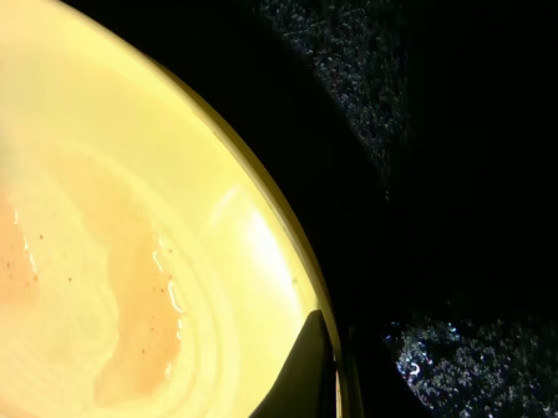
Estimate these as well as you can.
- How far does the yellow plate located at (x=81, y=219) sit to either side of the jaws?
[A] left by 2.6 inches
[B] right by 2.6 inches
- A
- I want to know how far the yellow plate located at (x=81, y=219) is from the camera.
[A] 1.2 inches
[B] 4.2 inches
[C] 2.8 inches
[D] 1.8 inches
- B
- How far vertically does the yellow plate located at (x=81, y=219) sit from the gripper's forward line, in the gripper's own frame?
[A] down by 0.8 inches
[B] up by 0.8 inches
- B
